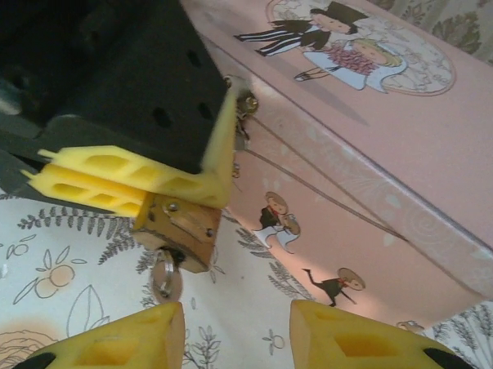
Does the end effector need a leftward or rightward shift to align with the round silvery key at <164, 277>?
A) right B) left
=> B)
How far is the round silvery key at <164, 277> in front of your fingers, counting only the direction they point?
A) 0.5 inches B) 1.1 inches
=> A)
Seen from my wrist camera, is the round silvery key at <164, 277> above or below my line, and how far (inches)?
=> 0.2 inches up
